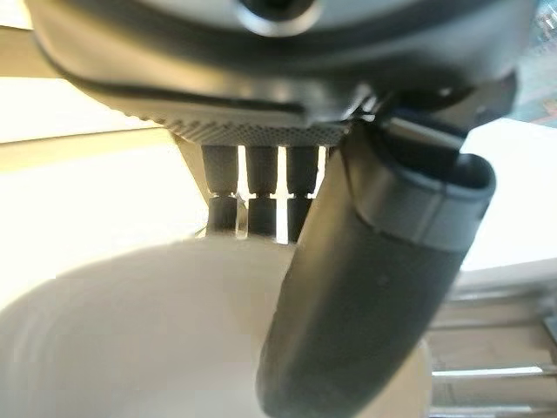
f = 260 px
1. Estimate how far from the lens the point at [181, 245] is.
10 cm
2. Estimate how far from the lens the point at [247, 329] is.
10 cm
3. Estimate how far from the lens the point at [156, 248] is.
10 cm
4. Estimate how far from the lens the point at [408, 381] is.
12 cm
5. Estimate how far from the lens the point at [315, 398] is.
7 cm
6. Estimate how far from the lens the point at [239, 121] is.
6 cm
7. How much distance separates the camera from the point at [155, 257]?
10 cm
